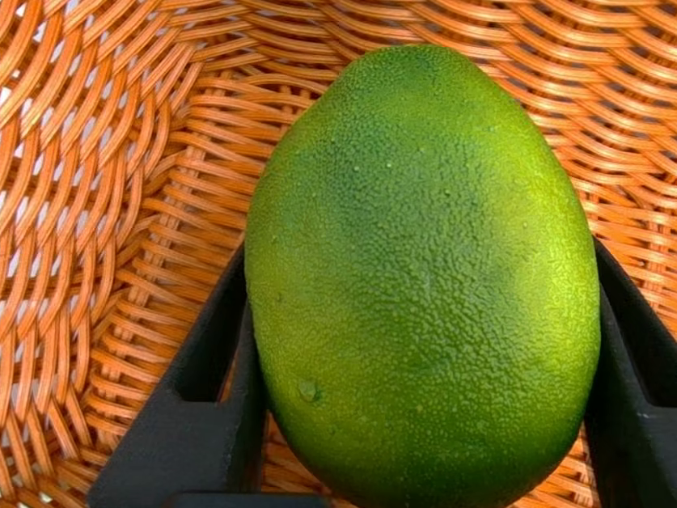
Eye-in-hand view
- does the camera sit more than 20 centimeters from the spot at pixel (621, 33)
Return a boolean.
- false
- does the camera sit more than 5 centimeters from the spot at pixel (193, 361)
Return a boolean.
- true
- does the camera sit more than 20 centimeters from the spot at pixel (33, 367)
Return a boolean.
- false
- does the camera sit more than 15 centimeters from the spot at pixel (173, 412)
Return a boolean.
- false
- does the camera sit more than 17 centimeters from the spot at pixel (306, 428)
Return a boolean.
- false
